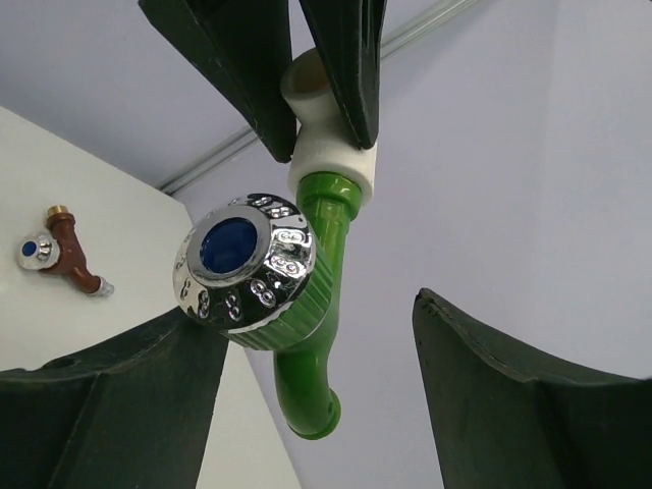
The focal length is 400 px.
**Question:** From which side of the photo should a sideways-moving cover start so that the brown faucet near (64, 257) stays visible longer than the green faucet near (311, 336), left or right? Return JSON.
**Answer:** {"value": "right"}

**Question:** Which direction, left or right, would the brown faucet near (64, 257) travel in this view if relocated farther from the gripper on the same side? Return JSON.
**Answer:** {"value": "left"}

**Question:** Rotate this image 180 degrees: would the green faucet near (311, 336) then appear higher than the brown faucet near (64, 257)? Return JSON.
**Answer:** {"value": "yes"}

